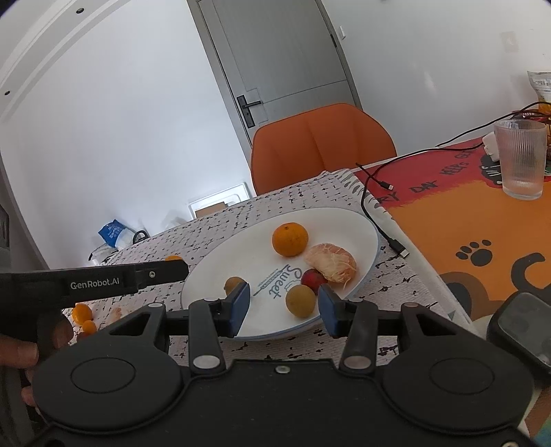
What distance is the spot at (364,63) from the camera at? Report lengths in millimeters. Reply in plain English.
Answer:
Measured from the camera, the spot at (364,63) is 1222 millimeters away.
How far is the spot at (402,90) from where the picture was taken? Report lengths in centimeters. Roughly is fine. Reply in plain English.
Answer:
The spot at (402,90) appears at a camera distance of 99 centimeters.
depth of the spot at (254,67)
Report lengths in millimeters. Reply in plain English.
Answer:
The camera is separated from the spot at (254,67) by 1490 millimeters.
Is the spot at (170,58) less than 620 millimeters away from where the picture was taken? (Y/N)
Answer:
N.
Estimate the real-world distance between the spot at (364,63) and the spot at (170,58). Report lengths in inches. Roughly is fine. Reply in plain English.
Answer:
Taking depth into account, the spot at (364,63) and the spot at (170,58) are 52 inches apart.
